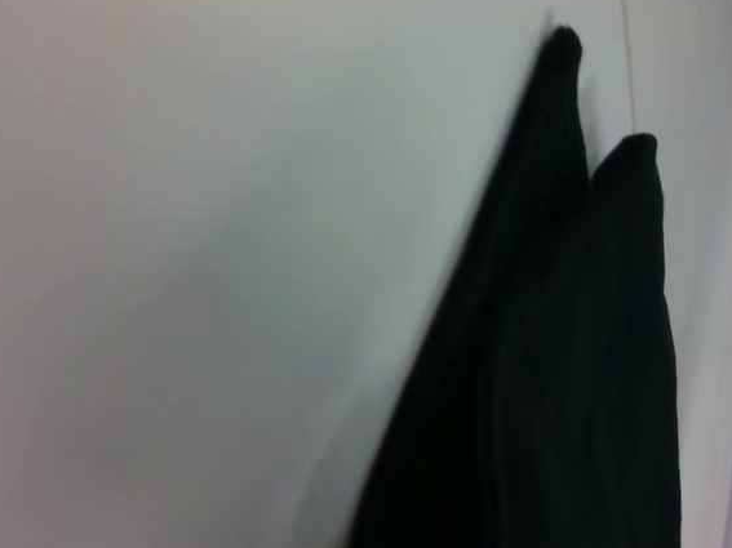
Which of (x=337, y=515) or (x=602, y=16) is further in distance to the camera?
(x=602, y=16)

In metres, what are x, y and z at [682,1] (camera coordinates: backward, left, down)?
(-0.459, -0.182, -0.157)

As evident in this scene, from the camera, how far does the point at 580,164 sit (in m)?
0.27

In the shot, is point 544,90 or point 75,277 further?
point 544,90

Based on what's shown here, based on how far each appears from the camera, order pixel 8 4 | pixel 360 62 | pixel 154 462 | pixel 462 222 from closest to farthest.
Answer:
pixel 8 4
pixel 154 462
pixel 360 62
pixel 462 222

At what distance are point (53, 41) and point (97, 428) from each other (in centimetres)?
4.8

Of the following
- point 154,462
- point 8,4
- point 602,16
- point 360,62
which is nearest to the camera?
point 8,4

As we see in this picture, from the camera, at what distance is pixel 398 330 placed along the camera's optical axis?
0.17m

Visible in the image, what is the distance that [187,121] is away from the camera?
11.3 centimetres

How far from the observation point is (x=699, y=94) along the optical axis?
1.778 ft

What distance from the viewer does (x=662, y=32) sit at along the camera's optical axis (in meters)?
0.41

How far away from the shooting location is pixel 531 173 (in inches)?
9.23

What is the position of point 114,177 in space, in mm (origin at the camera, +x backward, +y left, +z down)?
(-102, 32, -12)

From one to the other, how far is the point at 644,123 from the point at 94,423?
1.165ft

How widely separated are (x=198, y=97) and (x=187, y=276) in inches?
1.02

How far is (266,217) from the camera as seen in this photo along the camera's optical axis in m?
0.13

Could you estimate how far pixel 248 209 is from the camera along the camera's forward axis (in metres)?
0.13

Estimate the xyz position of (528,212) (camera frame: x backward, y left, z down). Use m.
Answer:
(-0.235, -0.048, -0.018)

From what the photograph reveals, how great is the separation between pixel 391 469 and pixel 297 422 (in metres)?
0.04

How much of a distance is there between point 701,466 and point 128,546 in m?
0.70

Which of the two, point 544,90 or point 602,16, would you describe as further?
point 602,16

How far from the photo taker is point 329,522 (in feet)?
0.51

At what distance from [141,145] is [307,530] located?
3.15 inches
